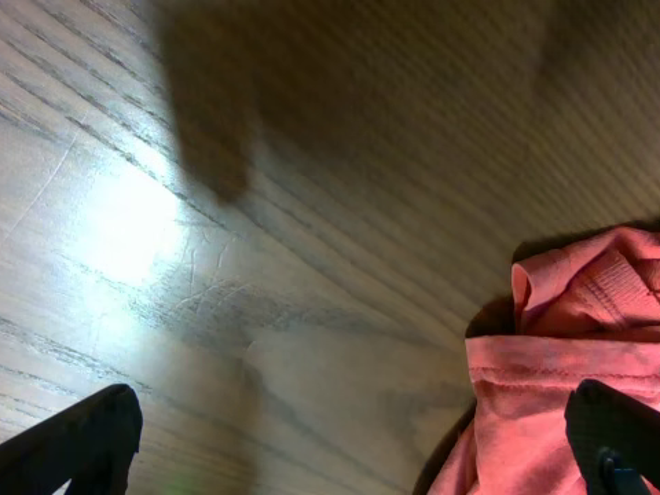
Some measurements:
The 3D distance between the spot at pixel (x=198, y=332) and the spot at pixel (x=604, y=245) comes to 0.154m.
The real-world distance between the spot at pixel (x=591, y=340) and the spot at pixel (x=63, y=118) is approximately 0.184m.
The distance separating the spot at pixel (x=356, y=223) and the spot at pixel (x=399, y=58) is roughly 0.053m.
In this image, the depth of the spot at pixel (x=356, y=223) is roughly 0.151m.
Out of the spot at pixel (x=360, y=33) and the spot at pixel (x=591, y=340), the one further from the camera is the spot at pixel (x=591, y=340).
Comparing how far the spot at pixel (x=63, y=118) and the spot at pixel (x=198, y=332) are from the camera, the farther is the spot at pixel (x=198, y=332).
